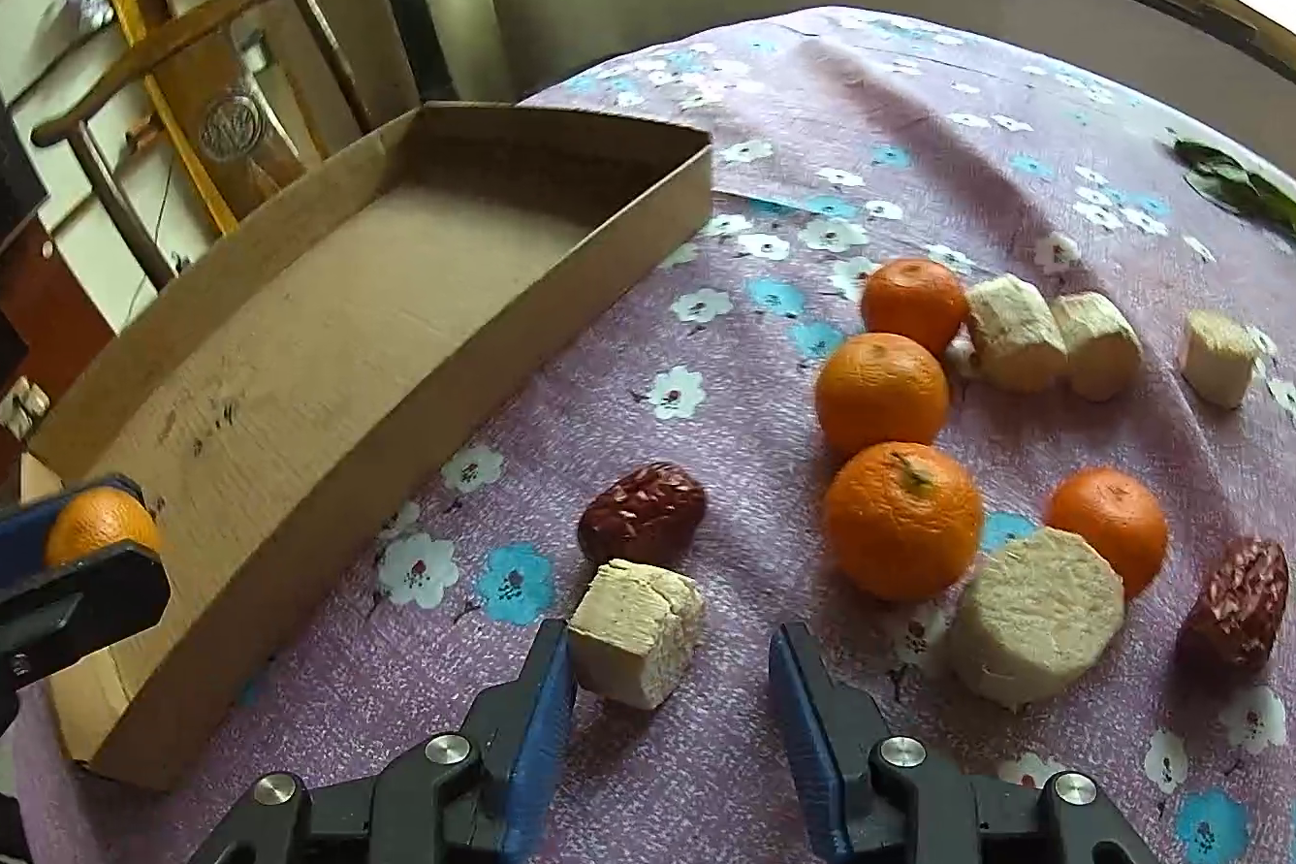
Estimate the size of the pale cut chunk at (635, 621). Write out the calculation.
True size ~ 3.0 cm
Edges: (610, 700), (654, 566)
Size in the image = sqrt((654 - 610)**2 + (700 - 566)**2) = 141 px
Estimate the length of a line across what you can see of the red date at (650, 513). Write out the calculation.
True size ~ 2.8 cm
Edges: (583, 510), (704, 516)
Size in the image = sqrt((704 - 583)**2 + (516 - 510)**2) = 121 px
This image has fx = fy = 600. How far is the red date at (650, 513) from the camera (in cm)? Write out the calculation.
Distance from the camera = focal length * true size / size in the image = 600 * 2.8 / 121 = 13.9 cm
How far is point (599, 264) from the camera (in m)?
0.189
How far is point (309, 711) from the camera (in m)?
0.131
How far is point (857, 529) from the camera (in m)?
0.121
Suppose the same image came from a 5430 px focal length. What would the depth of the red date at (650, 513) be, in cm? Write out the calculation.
Distance from the camera = focal length * true size / size in the image = 5430 * 2.8 / 121 = 125.7 cm
